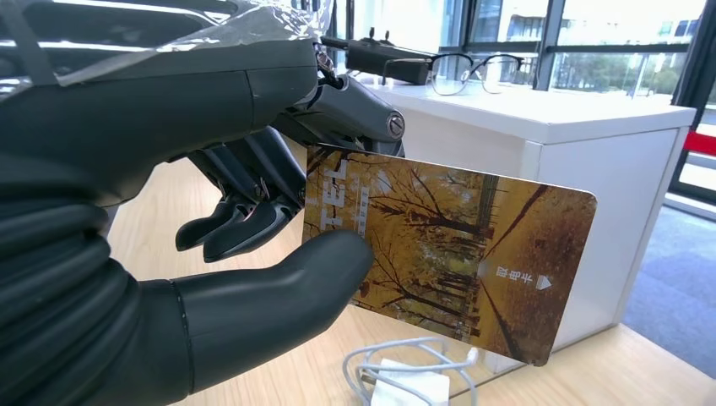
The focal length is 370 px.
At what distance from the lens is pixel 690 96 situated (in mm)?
2323
